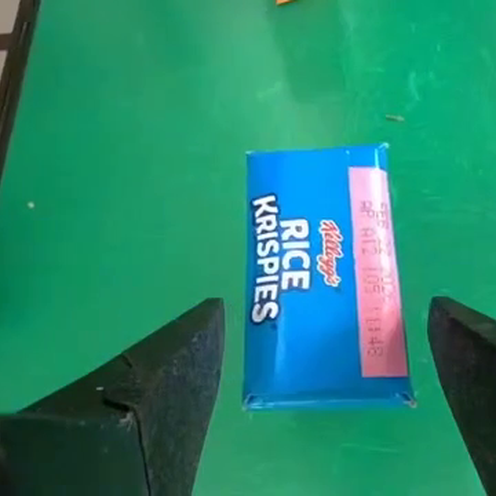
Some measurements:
[request] Judging by the image, how wide do you think the blue cereal box is?
[reply] 4 cm
[request] Please tell me the depth of the blue cereal box as seen from the camera.
[reply] 11 cm
[request] The blue cereal box, length end to end?
[reply] 7 cm
